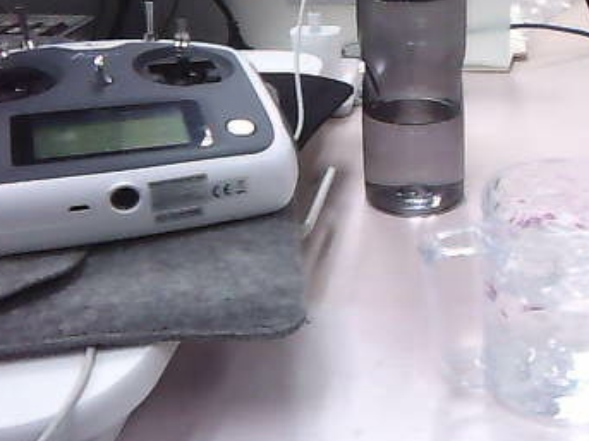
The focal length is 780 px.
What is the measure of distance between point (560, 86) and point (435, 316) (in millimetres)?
417

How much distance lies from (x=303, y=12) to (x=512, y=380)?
0.556 metres

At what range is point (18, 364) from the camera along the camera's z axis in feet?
1.056

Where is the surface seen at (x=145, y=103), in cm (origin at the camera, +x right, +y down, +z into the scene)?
(-7.5, -6.0, 40.9)

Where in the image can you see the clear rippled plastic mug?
(567, 290)

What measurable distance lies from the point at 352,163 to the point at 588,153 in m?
0.188

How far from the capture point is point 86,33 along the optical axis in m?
0.705

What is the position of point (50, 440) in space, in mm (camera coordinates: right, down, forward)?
(-84, 77, 294)

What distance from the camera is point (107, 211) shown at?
1.196ft

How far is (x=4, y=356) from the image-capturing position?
0.322 m

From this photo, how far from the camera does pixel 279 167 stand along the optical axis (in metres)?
0.385

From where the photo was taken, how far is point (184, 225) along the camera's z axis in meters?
0.380

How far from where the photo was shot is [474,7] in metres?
0.790

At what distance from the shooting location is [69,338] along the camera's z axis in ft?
1.059

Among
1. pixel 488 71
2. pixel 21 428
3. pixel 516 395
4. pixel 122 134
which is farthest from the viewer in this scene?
pixel 488 71

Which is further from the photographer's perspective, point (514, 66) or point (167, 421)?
point (514, 66)

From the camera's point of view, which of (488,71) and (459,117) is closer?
(459,117)

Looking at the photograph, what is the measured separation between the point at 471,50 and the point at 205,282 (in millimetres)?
558
